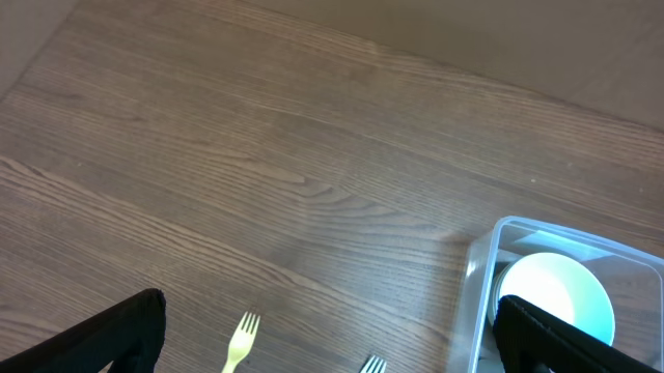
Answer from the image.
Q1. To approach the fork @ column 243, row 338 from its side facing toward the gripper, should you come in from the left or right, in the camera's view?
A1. Right.

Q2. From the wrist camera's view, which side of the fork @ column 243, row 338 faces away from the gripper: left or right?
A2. Left.

